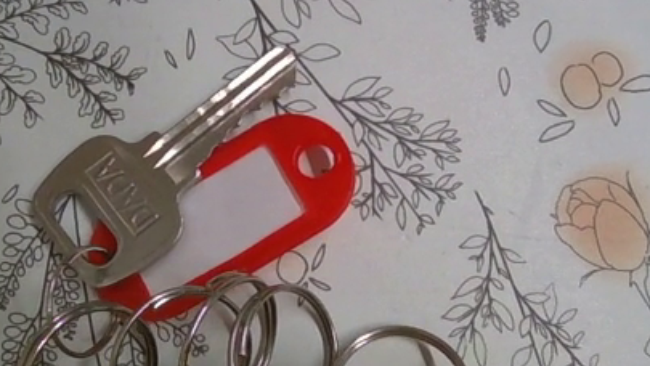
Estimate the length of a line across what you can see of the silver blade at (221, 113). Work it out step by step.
Physical size ≈ 3.2 cm
Edges: (164, 169), (290, 49)
Size in pixels = sqrt((290 - 164)^2 + (169 - 49)^2) = 174 px
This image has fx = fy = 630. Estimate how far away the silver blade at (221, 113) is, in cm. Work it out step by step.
Depth = focal length * physical size / size in pixels = 630 * 3.2 / 174 = 11.6 cm
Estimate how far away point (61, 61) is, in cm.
11.3
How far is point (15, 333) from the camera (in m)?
0.106
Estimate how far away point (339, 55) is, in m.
0.116
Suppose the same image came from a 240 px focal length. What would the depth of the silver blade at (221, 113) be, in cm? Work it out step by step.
Depth = focal length * physical size / size in pixels = 240 * 3.2 / 174 = 4.4 cm
